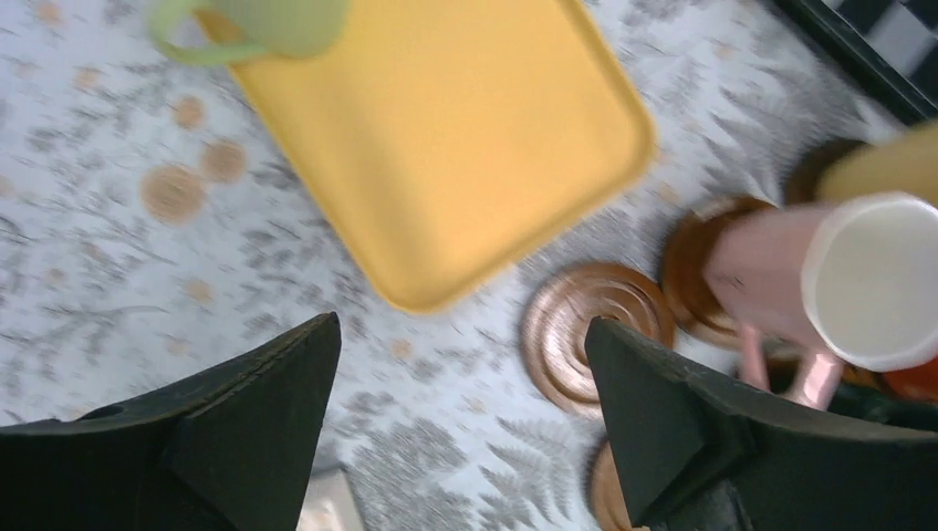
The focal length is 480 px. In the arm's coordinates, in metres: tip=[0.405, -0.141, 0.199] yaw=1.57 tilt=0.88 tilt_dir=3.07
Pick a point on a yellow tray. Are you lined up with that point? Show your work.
Yellow tray: pixel (460, 127)
Where the gripper would land if it went straight down: (446, 300)
Offset right in the image ≈ 0.009 m
Offset up in the image ≈ 0.117 m
Image right, in the arm's axes = (cos(yaw), sin(yaw)) = (cos(1.57), sin(1.57)) = (0.001, 1.000)
Image up, in the arm's axes = (-sin(yaw), cos(yaw)) = (-1.000, 0.001)
Move = offset right × image right + offset up × image up = 0.009 × (0.001, 1.000) + 0.117 × (-1.000, 0.001) = (-0.117, 0.009) m
Target = tip + move = (0.405, -0.141) + (-0.117, 0.009) = (0.288, -0.132) m
Length of the move = √((-0.117)² + 0.009²) = 0.117 m
Lined up (within 0.02 m)? 0.117 ≥ 0.02, so no
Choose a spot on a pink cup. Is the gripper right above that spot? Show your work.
Pink cup: pixel (822, 270)
Where the gripper would land if it went straight down: (446, 300)
Offset right in the image ≈ 0.183 m
Offset up in the image ≈ 0.020 m
Image right, in the arm's axes = (cos(yaw), sin(yaw)) = (cos(1.57), sin(1.57)) = (0.001, 1.000)
Image up, in the arm's axes = (-sin(yaw), cos(yaw)) = (-1.000, 0.001)
Move = offset right × image right + offset up × image up = 0.183 × (0.001, 1.000) + 0.020 × (-1.000, 0.001) = (-0.020, 0.183) m
Target = tip + move = (0.405, -0.141) + (-0.020, 0.183) = (0.385, 0.042) m
Length of the move = √((-0.020)² + 0.183²) = 0.184 m
Lined up (within 0.02 m)? 0.184 ≥ 0.02, so no
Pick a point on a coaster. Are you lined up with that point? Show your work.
Coaster: pixel (597, 290)
Where the gripper would land if it went straight down: (446, 300)
Offset right in the image ≈ 0.105 m
Offset up in the image ≈ 0.007 m
Image right, in the arm's axes = (cos(yaw), sin(yaw)) = (cos(1.57), sin(1.57)) = (0.001, 1.000)
Image up, in the arm's axes = (-sin(yaw), cos(yaw)) = (-1.000, 0.001)
Move = offset right × image right + offset up × image up = 0.105 × (0.001, 1.000) + 0.007 × (-1.000, 0.001) = (-0.007, 0.105) m
Target = tip + move = (0.405, -0.141) + (-0.007, 0.105) = (0.398, -0.036) m
Length of the move = √((-0.007)² + 0.105²) = 0.105 m
Lined up (within 0.02 m)? 0.105 ≥ 0.02, so no
